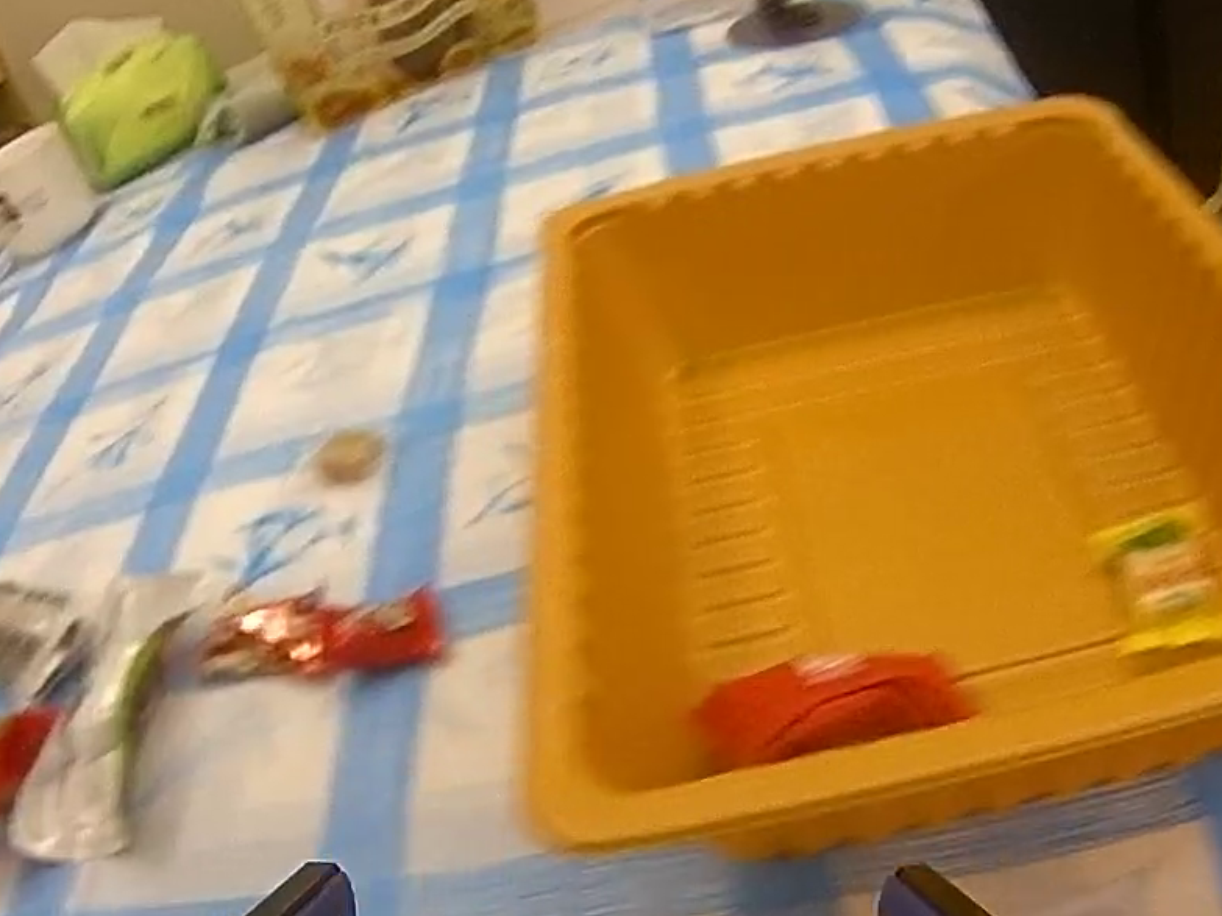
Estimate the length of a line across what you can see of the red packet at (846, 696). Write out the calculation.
Actual size ≈ 6.6 cm
Endpoints: (702, 729), (950, 674)
Apparent size = √((950 - 702)² + (729 - 674)²) = 254 px
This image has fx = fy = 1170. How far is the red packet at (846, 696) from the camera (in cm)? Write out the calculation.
Distance = focal length · actual size / apparent size = 1170 · 6.6 / 254 = 30.4 cm
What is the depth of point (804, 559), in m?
0.35
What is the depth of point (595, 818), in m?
0.23
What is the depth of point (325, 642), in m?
0.37
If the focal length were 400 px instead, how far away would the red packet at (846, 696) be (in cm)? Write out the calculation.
Distance = focal length · actual size / apparent size = 400 · 6.6 / 254 = 10.4 cm
